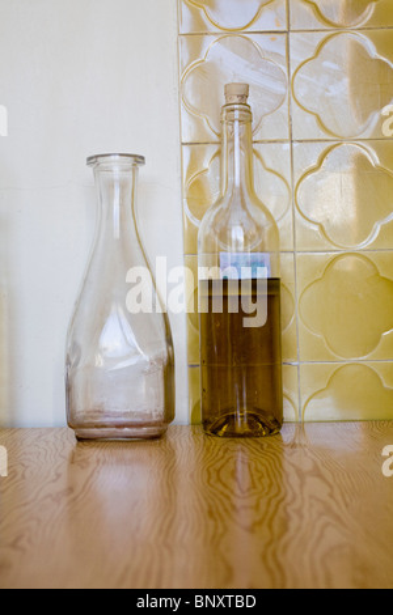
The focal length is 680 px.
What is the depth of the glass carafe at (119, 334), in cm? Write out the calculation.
Endpoints: (120, 154), (119, 439)
Real size ≈ 33.7 cm
Apparent size = sqrt((120 - 119)^2 + (439 - 154)^2) = 285 px
Depth = focal length * real size / apparent size = 680 * 33.7 / 285 = 80.4 cm
